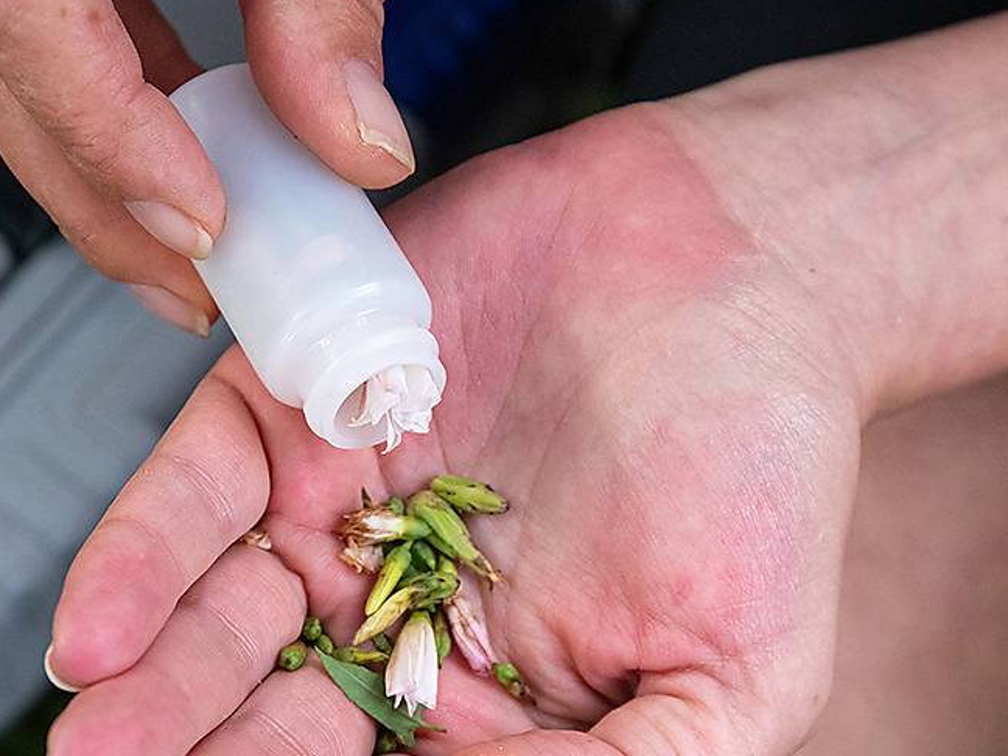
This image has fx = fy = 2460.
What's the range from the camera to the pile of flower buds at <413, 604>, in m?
0.405

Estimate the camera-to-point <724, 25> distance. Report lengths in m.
0.521

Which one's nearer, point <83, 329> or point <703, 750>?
point <703, 750>

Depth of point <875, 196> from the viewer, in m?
0.445

